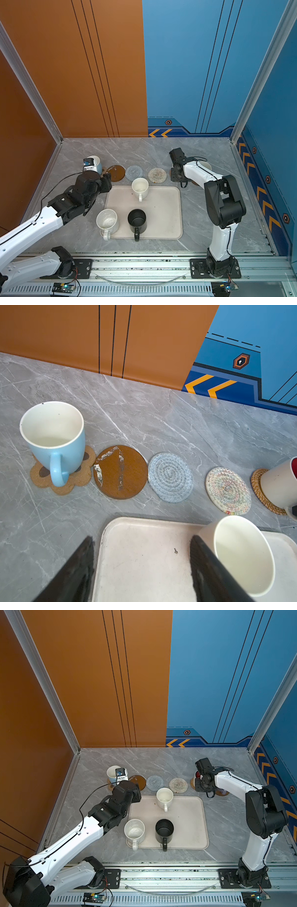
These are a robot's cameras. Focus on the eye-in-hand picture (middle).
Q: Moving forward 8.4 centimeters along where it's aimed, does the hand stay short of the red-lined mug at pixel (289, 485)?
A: yes
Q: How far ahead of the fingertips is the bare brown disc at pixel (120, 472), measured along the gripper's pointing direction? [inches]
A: 8.5 inches
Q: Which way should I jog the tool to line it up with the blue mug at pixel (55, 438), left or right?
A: left
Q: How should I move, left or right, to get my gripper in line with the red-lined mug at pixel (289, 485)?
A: right
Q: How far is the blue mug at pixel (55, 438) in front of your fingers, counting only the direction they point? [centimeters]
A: 21.9 centimeters
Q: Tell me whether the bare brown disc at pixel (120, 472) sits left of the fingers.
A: yes
